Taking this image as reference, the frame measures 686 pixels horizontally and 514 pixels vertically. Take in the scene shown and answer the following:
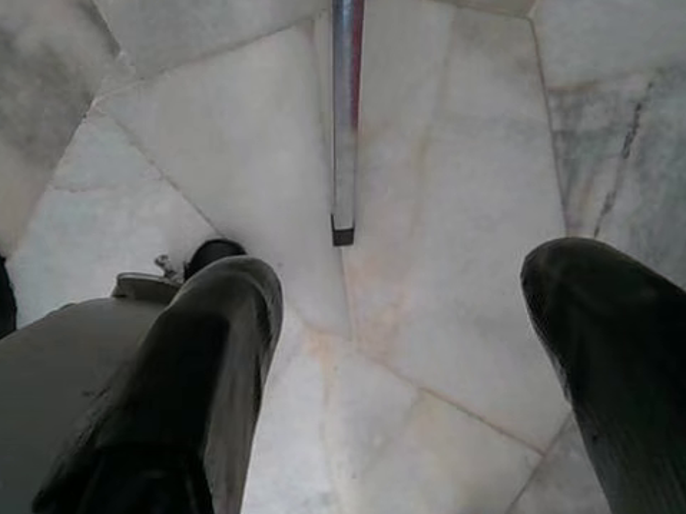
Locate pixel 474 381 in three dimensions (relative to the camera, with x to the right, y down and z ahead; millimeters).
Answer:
(150, 143, 666)

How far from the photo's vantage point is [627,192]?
26.04 inches

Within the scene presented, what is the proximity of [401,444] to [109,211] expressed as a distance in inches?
16.45

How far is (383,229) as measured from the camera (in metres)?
0.638

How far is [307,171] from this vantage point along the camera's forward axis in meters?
0.622

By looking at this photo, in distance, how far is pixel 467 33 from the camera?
62.4 cm

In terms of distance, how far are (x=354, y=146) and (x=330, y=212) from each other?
16.2 centimetres

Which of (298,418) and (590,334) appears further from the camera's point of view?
(298,418)

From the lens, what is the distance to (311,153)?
62.0cm

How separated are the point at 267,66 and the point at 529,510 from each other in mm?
587

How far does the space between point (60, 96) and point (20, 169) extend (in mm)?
88

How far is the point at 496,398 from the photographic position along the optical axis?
0.670 metres

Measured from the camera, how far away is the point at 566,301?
0.283ft

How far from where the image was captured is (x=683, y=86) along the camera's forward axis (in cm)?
65.3

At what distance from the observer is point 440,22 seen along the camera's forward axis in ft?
2.031

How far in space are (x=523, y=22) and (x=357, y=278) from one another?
0.327 meters

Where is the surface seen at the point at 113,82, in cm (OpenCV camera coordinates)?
(-23.8, -18.1, 59.4)

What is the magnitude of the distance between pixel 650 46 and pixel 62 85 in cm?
63.0

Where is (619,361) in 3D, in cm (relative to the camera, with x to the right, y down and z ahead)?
(3.5, 1.3, 7.4)

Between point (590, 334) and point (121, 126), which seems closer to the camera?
point (590, 334)

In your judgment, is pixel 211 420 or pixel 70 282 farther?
pixel 70 282
